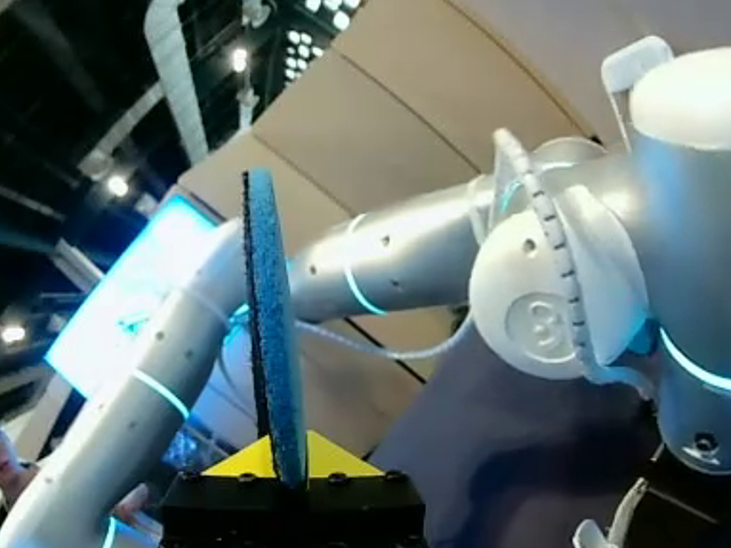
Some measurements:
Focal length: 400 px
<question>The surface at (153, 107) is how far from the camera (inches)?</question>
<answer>200.7 in</answer>
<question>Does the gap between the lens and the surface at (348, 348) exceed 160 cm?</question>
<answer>Yes</answer>
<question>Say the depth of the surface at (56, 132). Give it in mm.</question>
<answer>3916 mm</answer>
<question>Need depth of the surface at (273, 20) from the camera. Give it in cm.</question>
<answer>547.2 cm</answer>
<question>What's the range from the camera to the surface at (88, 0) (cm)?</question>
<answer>291.9 cm</answer>
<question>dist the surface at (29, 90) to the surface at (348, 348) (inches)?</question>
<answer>183.4 in</answer>
